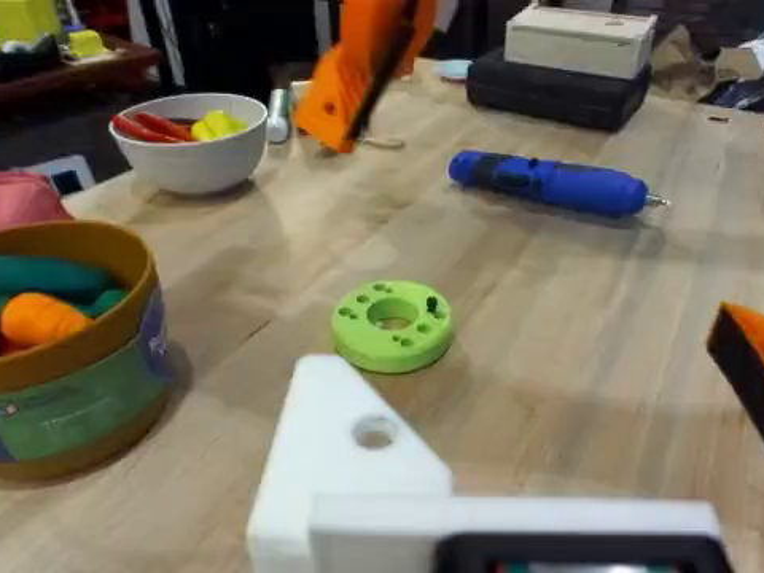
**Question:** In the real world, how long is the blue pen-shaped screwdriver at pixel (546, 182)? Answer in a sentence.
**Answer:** Lengthwise, the blue pen-shaped screwdriver at pixel (546, 182) comes in at around 234 millimeters.

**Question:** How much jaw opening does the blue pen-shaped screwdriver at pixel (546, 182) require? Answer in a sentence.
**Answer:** The blue pen-shaped screwdriver at pixel (546, 182) measures 42 millimeters across.

